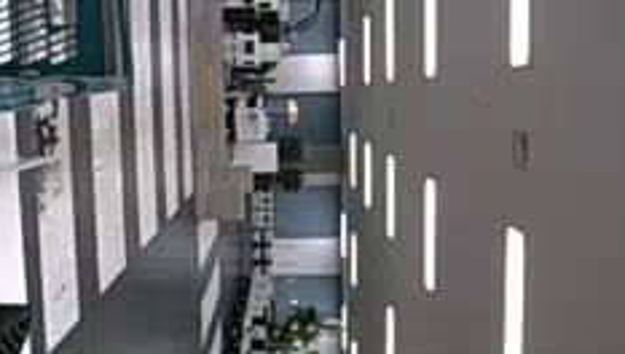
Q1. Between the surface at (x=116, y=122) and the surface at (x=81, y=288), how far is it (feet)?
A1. 3.6

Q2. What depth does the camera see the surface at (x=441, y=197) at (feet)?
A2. 20.6

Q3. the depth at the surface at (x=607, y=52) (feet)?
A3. 10.2

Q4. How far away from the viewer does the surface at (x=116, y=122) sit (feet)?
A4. 11.4

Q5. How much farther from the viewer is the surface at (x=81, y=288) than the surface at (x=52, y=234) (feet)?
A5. 1.3

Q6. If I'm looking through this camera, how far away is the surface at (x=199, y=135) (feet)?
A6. 22.1

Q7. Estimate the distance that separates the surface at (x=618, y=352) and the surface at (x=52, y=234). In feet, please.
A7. 9.2

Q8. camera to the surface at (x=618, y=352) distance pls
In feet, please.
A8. 10.3

